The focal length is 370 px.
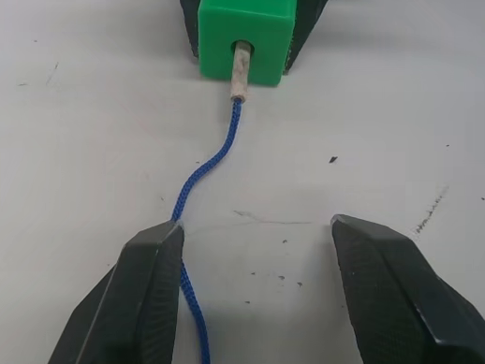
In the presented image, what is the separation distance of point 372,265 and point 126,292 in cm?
4.7

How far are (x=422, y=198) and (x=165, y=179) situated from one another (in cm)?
7.7

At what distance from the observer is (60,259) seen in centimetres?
9.4

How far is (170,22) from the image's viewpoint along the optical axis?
13.9cm

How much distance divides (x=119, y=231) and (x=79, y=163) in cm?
2.6

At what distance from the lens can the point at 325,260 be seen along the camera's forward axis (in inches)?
3.95

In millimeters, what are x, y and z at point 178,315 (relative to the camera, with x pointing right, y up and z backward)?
(-16, -34, -91)

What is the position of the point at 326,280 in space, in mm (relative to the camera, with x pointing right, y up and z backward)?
(22, -26, -98)

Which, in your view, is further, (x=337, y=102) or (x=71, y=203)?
(x=337, y=102)

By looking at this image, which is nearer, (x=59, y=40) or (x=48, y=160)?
(x=48, y=160)

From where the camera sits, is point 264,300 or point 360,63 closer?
point 264,300

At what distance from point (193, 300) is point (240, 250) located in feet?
0.060

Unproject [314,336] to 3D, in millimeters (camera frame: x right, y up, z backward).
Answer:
(18, -38, -90)

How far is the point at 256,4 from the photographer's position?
0.349 ft

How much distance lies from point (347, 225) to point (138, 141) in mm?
67

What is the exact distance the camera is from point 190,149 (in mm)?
113

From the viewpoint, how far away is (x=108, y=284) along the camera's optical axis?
0.067 meters

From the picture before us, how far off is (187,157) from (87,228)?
3.5 centimetres

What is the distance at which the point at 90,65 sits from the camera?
5.02 inches

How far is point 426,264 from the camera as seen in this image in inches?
2.69

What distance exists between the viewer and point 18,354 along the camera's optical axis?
8.3cm
